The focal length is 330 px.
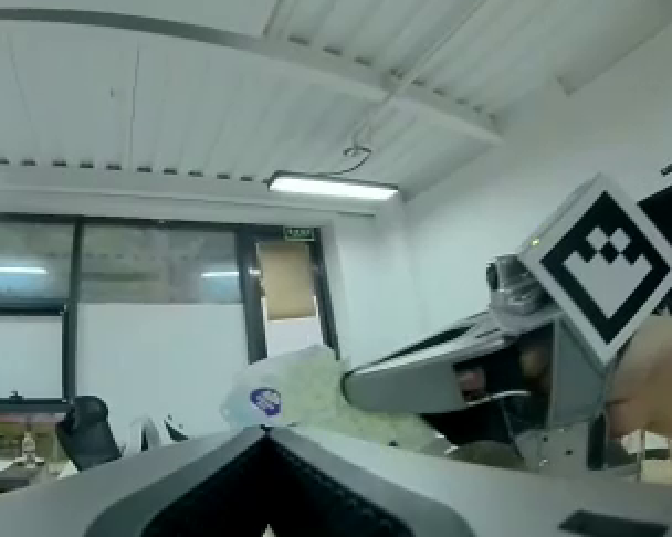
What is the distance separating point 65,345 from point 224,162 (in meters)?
2.184

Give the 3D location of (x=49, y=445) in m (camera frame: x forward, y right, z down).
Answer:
(1.940, -2.290, 1.510)

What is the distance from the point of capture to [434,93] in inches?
101.86

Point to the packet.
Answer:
(290, 392)

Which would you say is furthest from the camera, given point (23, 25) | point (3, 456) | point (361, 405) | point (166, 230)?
point (166, 230)

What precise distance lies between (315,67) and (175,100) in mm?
996

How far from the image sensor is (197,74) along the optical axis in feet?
6.013

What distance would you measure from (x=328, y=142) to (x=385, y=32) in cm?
114.1

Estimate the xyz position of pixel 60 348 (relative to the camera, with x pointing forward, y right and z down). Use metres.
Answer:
(2.216, -2.316, 0.708)

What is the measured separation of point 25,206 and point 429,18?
11.769 ft

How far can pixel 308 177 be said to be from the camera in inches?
102.40

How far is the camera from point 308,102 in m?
2.372

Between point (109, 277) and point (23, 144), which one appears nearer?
point (23, 144)

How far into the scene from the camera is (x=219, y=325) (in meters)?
3.089

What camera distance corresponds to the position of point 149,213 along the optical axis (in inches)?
113.67

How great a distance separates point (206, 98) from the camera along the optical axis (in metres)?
2.063

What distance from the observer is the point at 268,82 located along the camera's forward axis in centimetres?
208.1

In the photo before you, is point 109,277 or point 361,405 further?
point 109,277
